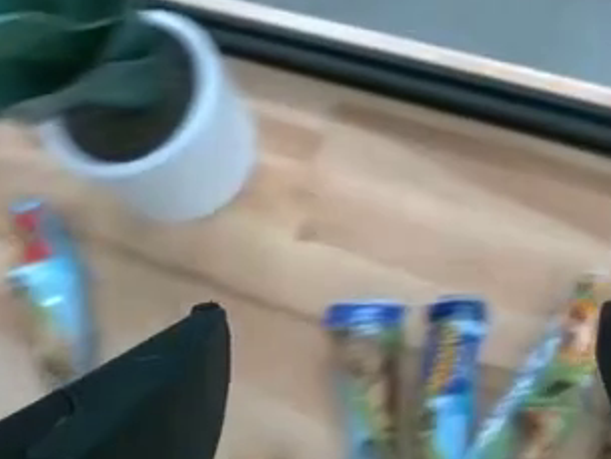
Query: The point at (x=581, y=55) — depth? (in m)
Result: 1.254
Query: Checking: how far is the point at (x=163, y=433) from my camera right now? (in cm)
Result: 8.0
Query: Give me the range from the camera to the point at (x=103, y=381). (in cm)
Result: 8.0
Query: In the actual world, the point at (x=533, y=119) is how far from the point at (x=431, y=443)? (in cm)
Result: 17.8
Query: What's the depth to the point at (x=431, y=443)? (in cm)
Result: 29.2
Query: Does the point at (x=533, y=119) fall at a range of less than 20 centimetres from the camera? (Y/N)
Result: N
